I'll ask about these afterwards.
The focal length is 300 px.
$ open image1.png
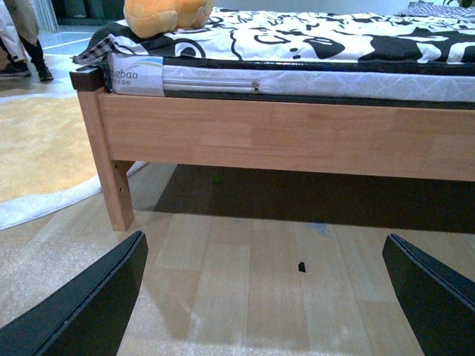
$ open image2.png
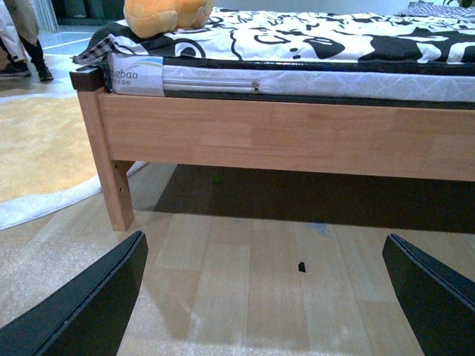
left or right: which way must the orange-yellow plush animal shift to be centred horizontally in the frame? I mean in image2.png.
right

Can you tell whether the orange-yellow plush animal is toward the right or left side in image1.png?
left

